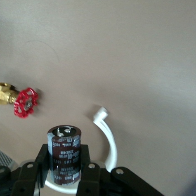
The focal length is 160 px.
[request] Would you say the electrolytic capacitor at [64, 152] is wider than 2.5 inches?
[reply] no
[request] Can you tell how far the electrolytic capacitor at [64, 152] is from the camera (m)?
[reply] About 0.132 meters.
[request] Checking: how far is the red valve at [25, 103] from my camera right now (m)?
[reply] Around 0.249 meters.
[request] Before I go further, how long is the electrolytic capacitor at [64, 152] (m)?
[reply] close to 0.052 meters
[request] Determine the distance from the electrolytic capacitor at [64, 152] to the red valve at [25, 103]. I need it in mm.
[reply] It's about 140 millimeters.
